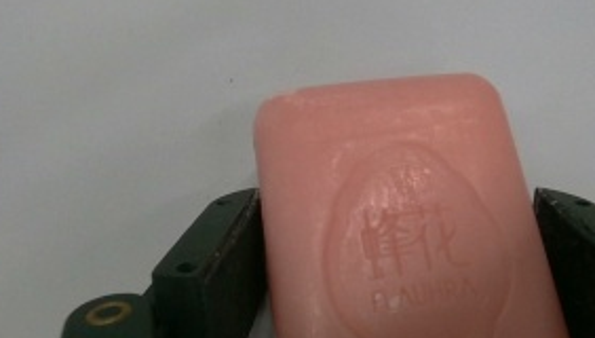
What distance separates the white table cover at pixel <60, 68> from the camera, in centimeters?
About 13.0 centimeters.
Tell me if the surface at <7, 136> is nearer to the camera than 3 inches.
No.
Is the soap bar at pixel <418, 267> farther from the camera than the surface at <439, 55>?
No.
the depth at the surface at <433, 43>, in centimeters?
About 12.9 centimeters.
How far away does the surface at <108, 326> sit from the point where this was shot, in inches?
About 2.5 inches.
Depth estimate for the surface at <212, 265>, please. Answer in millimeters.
About 71 millimeters.
